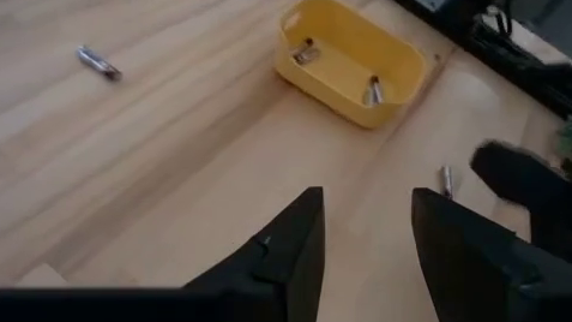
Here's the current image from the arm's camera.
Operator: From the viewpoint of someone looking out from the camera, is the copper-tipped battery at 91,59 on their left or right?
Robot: left
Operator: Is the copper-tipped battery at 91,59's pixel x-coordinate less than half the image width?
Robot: yes
